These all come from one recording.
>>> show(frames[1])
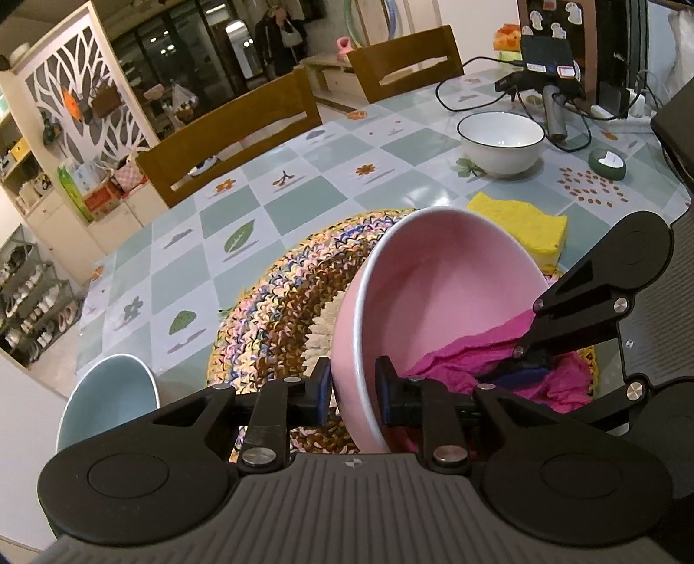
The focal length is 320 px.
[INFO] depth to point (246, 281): 36 centimetres.
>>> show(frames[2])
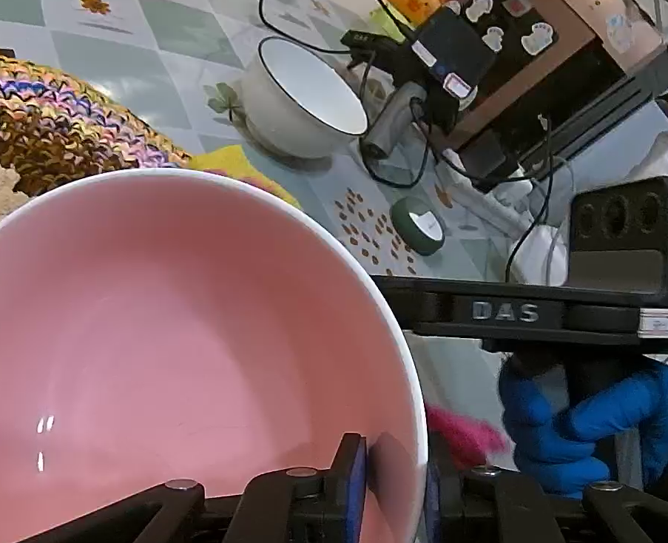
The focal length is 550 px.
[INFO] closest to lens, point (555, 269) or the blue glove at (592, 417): The blue glove at (592, 417).
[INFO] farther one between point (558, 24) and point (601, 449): Point (558, 24).
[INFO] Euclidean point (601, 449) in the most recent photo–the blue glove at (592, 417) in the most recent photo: 3 centimetres.
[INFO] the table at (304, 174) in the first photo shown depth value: 49 centimetres.
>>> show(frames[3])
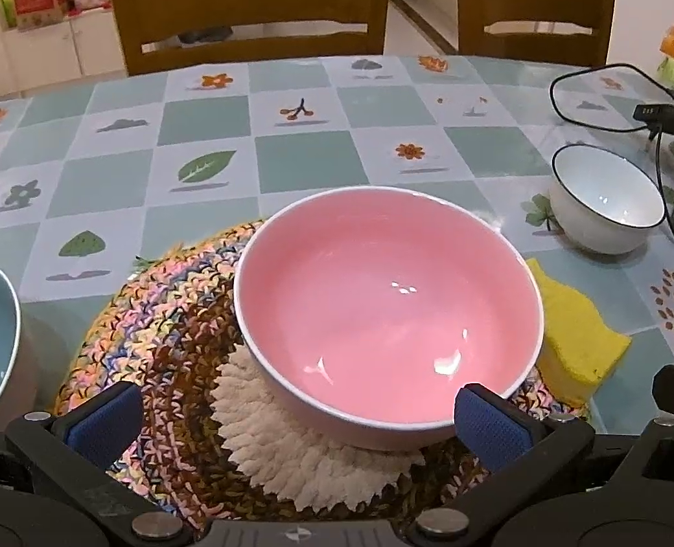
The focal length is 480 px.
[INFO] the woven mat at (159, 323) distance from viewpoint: 31 centimetres.
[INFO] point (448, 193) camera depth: 43 centimetres.
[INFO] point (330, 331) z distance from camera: 29 centimetres.
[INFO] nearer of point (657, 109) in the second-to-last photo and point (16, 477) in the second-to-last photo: Point (16, 477) in the second-to-last photo.
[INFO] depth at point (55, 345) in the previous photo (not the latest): 15 centimetres.
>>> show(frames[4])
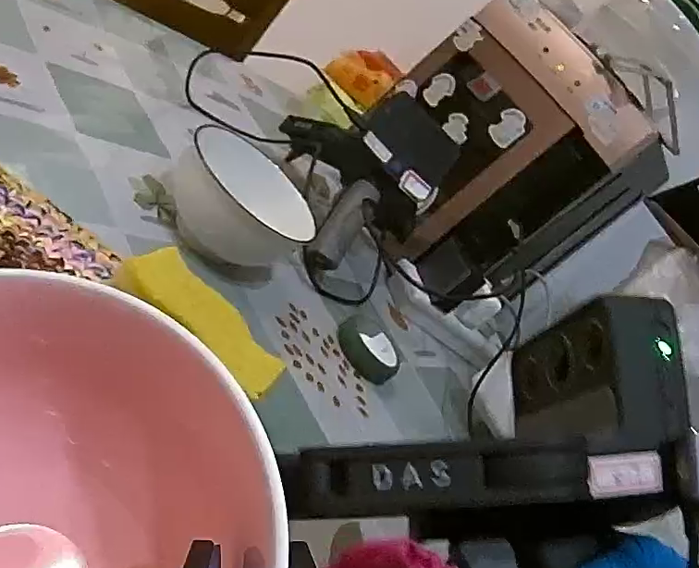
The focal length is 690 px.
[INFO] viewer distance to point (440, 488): 19 centimetres.
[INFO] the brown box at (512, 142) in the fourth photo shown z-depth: 73 centimetres.
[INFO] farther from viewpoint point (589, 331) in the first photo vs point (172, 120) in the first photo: Point (172, 120) in the first photo.
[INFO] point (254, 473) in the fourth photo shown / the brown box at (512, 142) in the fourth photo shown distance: 65 centimetres.
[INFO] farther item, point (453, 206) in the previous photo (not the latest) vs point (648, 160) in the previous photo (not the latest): Point (648, 160) in the previous photo (not the latest).
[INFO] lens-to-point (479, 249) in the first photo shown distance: 19 centimetres.
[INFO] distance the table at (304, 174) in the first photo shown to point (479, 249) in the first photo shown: 37 centimetres.
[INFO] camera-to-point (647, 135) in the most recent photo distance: 74 centimetres.
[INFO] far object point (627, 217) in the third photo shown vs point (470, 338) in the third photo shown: Point (627, 217) in the third photo shown.
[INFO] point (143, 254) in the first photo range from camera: 48 centimetres.
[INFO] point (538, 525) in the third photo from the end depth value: 7 centimetres.
